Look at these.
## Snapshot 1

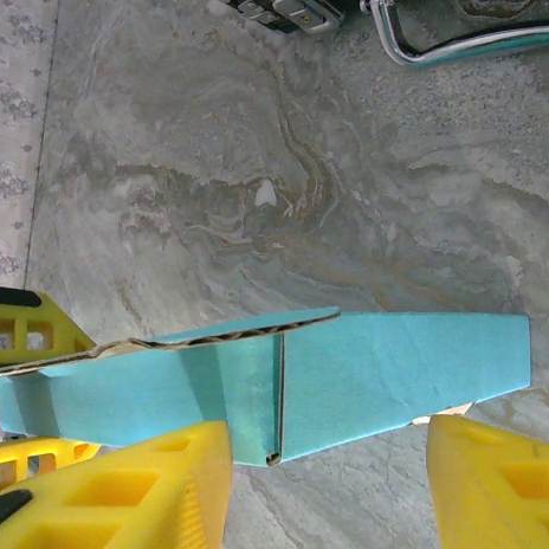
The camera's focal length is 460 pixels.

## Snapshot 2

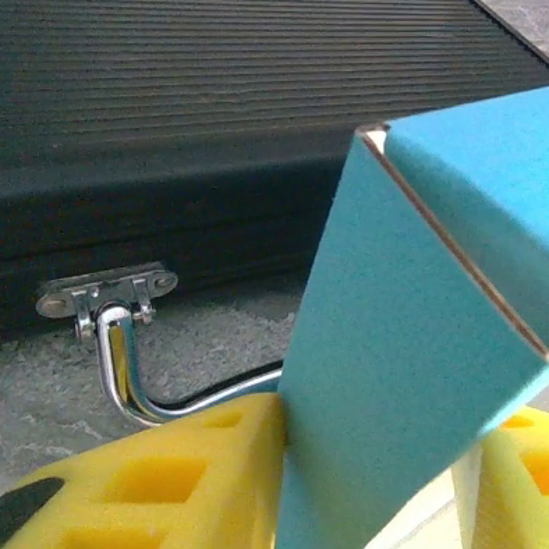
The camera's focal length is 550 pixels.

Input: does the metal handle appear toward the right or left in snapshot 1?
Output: right
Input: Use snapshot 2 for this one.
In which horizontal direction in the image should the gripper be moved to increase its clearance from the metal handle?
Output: right
